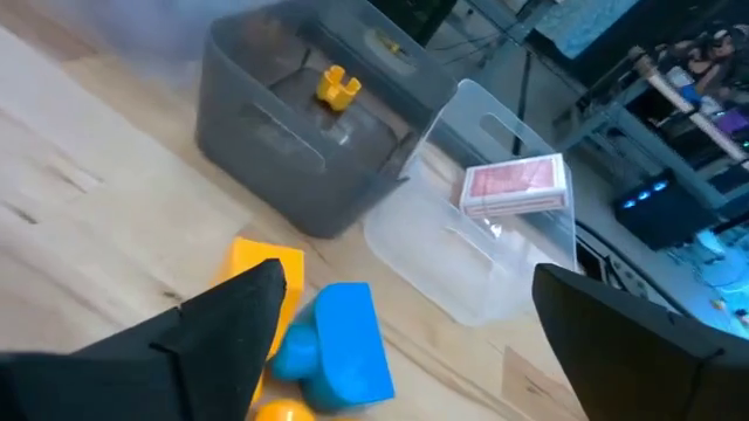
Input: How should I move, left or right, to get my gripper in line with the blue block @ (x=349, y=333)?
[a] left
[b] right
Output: a
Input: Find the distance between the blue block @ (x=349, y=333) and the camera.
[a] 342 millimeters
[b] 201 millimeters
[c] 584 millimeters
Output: b
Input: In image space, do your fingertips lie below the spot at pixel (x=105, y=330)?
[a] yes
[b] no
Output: b
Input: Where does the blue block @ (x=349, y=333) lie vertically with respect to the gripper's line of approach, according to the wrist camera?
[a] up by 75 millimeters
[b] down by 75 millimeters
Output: b
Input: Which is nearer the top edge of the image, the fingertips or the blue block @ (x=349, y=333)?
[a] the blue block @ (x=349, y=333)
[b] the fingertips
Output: b
